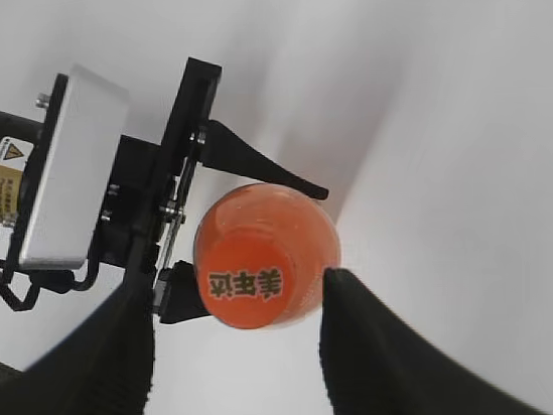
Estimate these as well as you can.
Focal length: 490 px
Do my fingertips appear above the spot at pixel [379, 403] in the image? yes
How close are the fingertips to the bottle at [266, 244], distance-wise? approximately 3.2 centimetres
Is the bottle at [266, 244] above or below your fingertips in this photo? above
